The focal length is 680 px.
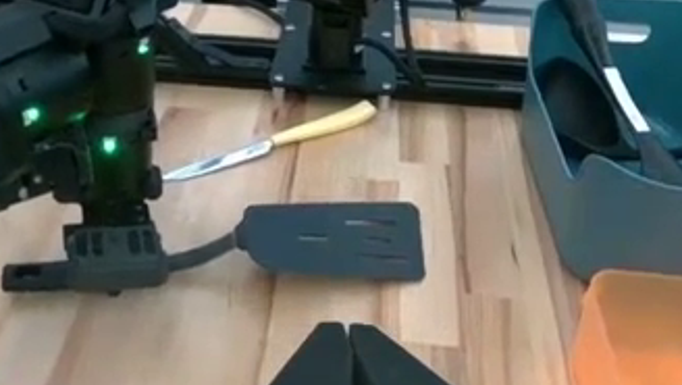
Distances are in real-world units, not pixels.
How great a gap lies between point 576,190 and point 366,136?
0.222 metres

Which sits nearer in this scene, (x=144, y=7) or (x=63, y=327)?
(x=144, y=7)

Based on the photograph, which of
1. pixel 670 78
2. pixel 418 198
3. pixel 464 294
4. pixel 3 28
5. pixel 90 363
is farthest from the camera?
pixel 670 78

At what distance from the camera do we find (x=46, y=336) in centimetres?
45.0

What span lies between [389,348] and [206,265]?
43.3 centimetres

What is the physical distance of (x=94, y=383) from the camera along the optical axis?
42.4 cm

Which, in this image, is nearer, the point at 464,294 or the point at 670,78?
the point at 464,294

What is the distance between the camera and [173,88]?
69.6 centimetres

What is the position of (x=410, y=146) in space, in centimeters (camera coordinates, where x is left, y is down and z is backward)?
(-6.3, -4.2, -64.4)

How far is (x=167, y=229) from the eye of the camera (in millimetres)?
537

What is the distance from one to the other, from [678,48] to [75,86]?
0.549 m

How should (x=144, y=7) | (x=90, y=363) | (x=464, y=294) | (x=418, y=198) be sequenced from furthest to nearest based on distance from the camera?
(x=418, y=198) → (x=464, y=294) → (x=90, y=363) → (x=144, y=7)

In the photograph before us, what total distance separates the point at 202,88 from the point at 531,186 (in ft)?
1.113

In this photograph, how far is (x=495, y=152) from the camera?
0.646 meters

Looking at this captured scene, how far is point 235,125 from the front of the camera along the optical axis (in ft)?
2.139

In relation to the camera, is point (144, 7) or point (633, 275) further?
point (633, 275)

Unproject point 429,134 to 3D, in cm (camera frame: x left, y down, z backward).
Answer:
(-8.3, -5.5, -66.3)

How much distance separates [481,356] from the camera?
0.465m

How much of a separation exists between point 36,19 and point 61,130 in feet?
0.231

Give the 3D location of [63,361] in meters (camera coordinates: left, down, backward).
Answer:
(0.187, 0.113, -0.435)

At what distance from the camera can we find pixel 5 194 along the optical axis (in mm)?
383

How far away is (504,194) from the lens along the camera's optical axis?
0.601m

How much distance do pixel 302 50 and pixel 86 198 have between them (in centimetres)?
35.3
